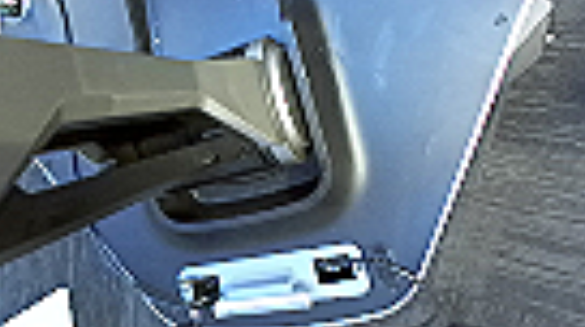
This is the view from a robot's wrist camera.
So how far is the point at (x=286, y=178) from the point at (x=440, y=66) (centimetres)? Reply in plain English.
Answer: Measured in 3D, the distance from the point at (x=286, y=178) to the point at (x=440, y=66) is 19.7 centimetres.
So how far is the point at (x=449, y=118) from the point at (x=393, y=217) (centimetres)? Reply in plain English.
Answer: Measured in 3D, the distance from the point at (x=449, y=118) to the point at (x=393, y=217) is 10.8 centimetres.
So how far is the point at (x=462, y=144) from the point at (x=311, y=66) (centimetres)? Reply in plain English.
Answer: Measured in 3D, the distance from the point at (x=462, y=144) to the point at (x=311, y=66) is 16.4 centimetres.
